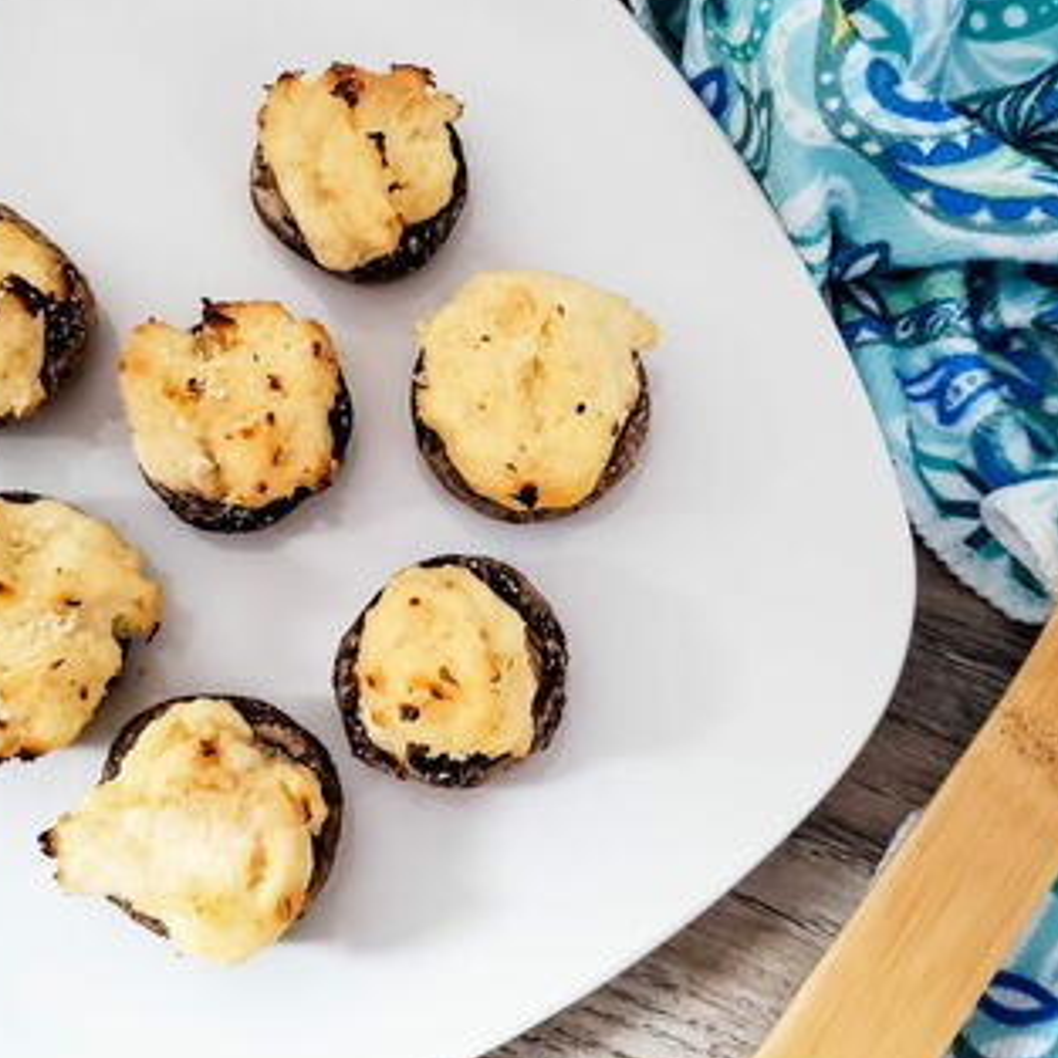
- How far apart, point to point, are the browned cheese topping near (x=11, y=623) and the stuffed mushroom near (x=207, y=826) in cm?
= 5.4
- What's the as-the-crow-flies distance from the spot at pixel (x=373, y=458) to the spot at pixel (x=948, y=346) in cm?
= 12.1
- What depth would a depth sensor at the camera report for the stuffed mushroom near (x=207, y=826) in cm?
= 62.5
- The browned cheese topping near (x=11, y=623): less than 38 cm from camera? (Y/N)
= N
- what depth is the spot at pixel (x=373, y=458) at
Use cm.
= 68.3
